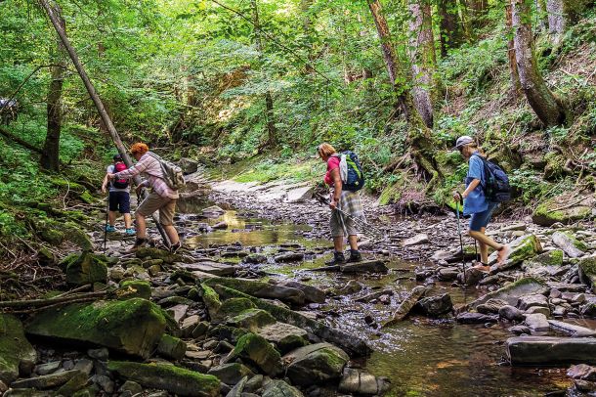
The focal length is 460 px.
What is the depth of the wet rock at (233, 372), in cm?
379.1
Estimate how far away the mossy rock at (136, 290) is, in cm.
479.7
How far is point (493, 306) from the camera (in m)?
5.699
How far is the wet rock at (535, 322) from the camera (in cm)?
513.7
